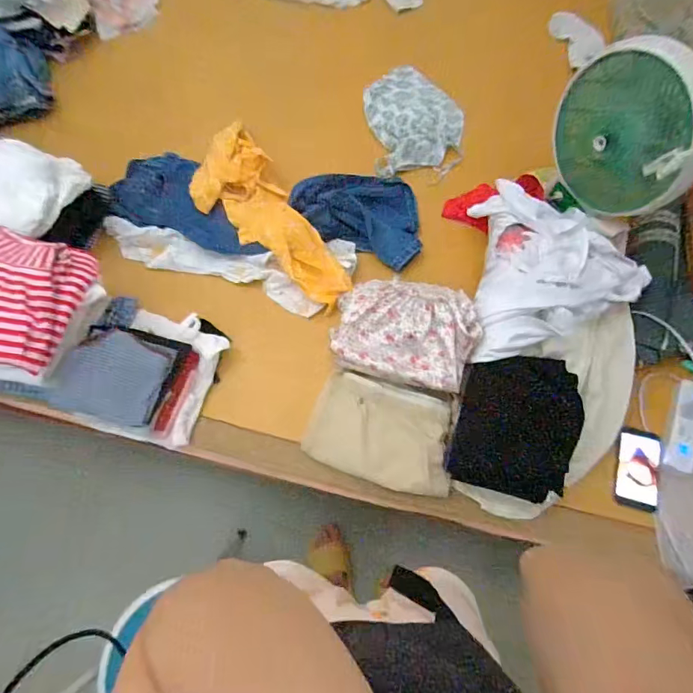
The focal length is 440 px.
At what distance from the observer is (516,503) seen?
756mm

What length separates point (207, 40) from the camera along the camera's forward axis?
1295mm

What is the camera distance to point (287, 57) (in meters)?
1.385

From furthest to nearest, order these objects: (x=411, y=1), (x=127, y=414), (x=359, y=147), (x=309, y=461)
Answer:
(x=359, y=147)
(x=411, y=1)
(x=309, y=461)
(x=127, y=414)

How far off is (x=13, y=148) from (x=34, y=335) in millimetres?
401

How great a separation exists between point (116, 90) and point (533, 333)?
1.249 m

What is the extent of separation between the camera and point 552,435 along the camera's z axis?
2.570 feet

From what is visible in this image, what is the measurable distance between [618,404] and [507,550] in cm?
34.0

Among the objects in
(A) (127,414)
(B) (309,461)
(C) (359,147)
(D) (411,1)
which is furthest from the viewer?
(C) (359,147)

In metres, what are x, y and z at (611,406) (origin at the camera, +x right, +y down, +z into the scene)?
(0.486, 0.110, 0.811)

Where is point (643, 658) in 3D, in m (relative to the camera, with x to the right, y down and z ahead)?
(0.471, 0.493, 0.700)

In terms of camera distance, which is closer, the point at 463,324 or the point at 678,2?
the point at 463,324

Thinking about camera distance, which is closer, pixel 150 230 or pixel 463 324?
pixel 463 324

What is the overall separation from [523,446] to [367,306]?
37.6 cm

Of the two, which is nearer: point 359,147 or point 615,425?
point 615,425

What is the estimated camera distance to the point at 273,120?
147.1cm

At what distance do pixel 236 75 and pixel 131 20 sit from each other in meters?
0.304

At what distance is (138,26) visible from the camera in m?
1.184

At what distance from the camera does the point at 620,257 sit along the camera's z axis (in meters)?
0.837

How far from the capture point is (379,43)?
1335 millimetres

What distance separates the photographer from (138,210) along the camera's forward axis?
3.087 feet

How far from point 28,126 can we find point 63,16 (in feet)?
0.883

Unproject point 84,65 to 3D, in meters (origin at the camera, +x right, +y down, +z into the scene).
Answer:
(-0.671, -0.719, 1.131)
